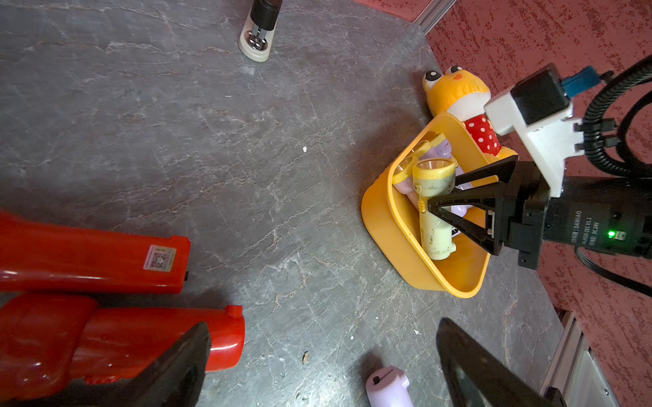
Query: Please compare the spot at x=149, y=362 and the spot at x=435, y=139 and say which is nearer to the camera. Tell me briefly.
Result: The spot at x=149, y=362 is closer to the camera.
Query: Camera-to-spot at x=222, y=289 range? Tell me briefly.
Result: 19.1 centimeters.
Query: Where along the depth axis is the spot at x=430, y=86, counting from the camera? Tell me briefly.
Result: It's about 42.9 centimeters away.
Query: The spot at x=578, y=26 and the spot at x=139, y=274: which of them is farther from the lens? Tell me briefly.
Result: The spot at x=578, y=26, it's more distant.
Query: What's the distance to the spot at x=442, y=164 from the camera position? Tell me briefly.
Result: Close to 25.5 centimeters.
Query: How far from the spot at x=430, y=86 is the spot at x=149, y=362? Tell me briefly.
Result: My estimate is 51.2 centimeters.
